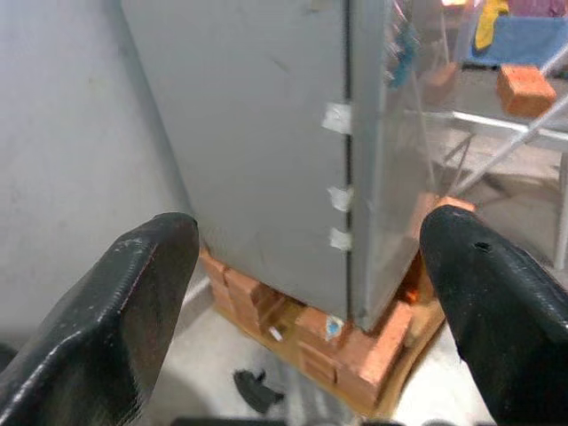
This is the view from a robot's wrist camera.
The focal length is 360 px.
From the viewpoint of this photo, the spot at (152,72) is 58.5 centimetres away.
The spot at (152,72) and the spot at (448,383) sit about 84.6 centimetres from each other.
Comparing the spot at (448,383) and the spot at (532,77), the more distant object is the spot at (532,77).
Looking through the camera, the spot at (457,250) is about 8.3 centimetres away.
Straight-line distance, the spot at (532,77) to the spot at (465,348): 108.8 centimetres.
